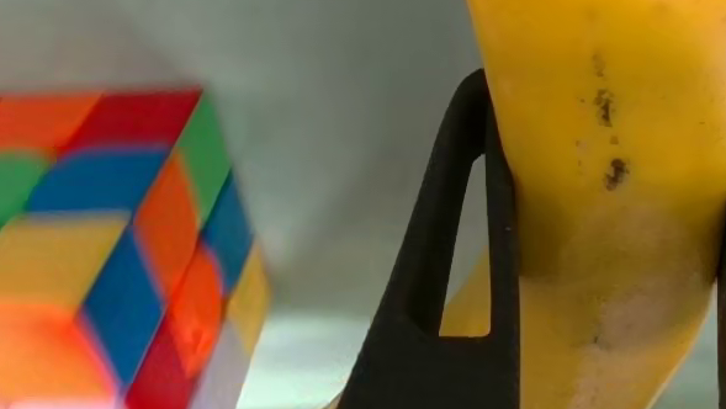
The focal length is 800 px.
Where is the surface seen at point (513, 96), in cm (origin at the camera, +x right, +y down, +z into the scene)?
(1.7, -1.2, 9.1)

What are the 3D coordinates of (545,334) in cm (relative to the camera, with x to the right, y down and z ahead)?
(2.6, 1.8, 11.3)

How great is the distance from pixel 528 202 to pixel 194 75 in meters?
0.08

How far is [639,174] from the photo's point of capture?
90mm

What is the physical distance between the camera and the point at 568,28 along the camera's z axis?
7.9cm

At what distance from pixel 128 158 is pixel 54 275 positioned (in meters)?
0.03

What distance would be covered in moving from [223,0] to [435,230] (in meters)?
0.07

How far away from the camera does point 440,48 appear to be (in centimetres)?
14.2

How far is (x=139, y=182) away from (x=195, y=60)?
0.03 meters

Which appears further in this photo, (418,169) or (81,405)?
(418,169)

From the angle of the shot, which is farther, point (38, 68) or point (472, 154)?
point (38, 68)

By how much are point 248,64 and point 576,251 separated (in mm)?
75

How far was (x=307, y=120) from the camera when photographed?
0.513ft

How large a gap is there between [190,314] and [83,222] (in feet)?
0.09

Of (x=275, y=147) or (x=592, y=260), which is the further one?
(x=275, y=147)

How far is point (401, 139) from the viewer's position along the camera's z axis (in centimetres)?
15.6

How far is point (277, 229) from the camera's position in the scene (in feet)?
0.57

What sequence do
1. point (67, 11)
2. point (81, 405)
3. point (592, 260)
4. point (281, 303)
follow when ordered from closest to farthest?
point (592, 260)
point (81, 405)
point (67, 11)
point (281, 303)

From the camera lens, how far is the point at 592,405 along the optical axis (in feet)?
0.40

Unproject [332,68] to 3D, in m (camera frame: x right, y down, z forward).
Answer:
(-0.005, -0.025, 0.148)

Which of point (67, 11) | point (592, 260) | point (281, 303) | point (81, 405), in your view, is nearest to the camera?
point (592, 260)

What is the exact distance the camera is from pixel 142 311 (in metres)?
0.13

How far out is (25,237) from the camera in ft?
0.40
